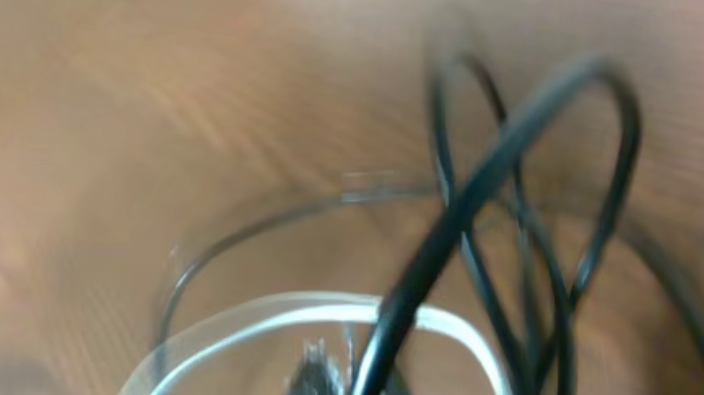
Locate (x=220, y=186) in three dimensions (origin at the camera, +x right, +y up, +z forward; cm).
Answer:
(-9.3, 0.8, 36.9)

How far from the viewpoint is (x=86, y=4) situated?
2.449 feet

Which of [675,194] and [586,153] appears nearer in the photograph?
[675,194]

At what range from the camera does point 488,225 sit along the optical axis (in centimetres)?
24.4

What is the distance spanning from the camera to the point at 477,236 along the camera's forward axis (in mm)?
242

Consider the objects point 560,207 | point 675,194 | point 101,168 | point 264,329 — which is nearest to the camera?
point 675,194

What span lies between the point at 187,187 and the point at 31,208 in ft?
0.73

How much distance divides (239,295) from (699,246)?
0.22 m

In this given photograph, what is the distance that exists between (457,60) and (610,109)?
10.3 cm

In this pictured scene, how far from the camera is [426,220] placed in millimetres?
264

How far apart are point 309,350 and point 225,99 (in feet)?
0.86

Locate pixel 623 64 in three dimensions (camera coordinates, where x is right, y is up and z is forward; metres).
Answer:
(0.134, 0.066, 0.264)

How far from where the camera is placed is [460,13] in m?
0.35

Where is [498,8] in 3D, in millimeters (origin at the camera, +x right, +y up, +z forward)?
(92, 119, 338)

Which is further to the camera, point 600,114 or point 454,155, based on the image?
point 454,155

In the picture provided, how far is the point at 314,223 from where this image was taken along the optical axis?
301 mm

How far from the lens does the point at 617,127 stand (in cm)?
24.4

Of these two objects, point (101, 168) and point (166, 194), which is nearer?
point (166, 194)

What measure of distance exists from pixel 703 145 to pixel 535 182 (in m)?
0.07

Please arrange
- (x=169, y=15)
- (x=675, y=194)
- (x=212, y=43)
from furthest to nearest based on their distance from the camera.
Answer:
(x=169, y=15) → (x=212, y=43) → (x=675, y=194)

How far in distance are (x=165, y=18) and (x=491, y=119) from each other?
0.50 m

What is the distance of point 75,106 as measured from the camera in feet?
2.00

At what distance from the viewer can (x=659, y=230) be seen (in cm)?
20.7
